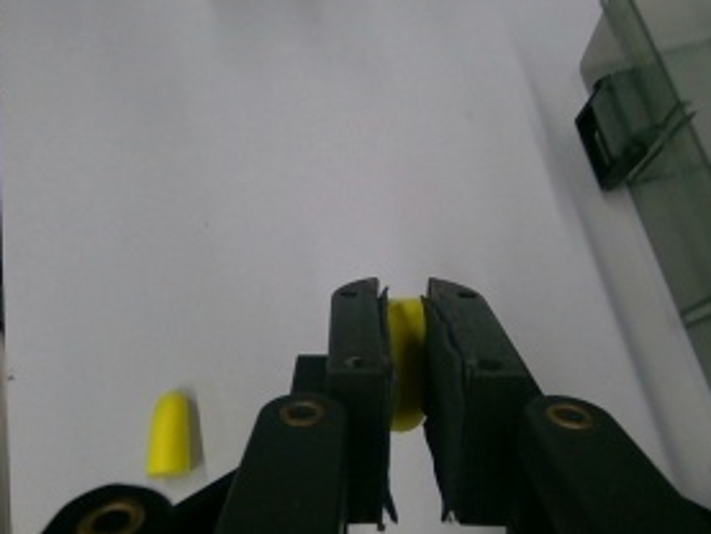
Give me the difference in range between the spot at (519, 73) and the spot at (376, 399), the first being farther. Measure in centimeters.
13.1

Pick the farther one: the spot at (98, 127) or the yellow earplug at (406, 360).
spot at (98, 127)

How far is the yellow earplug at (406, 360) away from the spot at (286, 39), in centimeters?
16.5

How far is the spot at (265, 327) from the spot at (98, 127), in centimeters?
10.3

